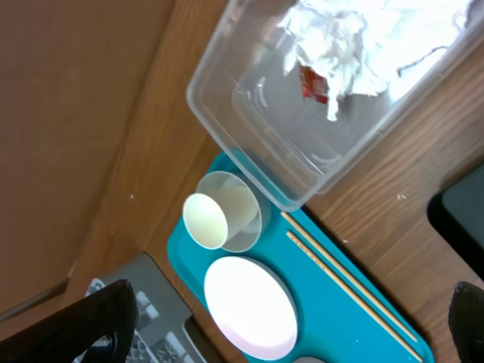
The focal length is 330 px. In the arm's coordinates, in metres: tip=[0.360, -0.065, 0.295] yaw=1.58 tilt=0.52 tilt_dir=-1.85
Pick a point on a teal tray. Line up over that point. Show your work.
Teal tray: at (342, 337)
Where the gripper would land: (430, 142)
Offset right in the picture ≈ -0.087 m
Offset up in the picture ≈ -0.293 m
Picture right, in the arm's axes = (cos(yaw), sin(yaw)) = (cos(1.58), sin(1.58)) = (-0.009, 1.000)
Picture up, in the arm's axes = (-sin(yaw), cos(yaw)) = (-1.000, -0.009)
Move = offset right × picture right + offset up × picture up = -0.087 × (-0.009, 1.000) + (-0.293) × (-1.000, -0.009) = (0.294, -0.084) m
Target = tip + move = (0.360, -0.065) + (0.294, -0.084) = (0.654, -0.149) m
Length of the move = √(0.294² + (-0.084)²) = 0.306 m
Lined up already (within 0.02 m)? 0.306 ≥ 0.02, so no
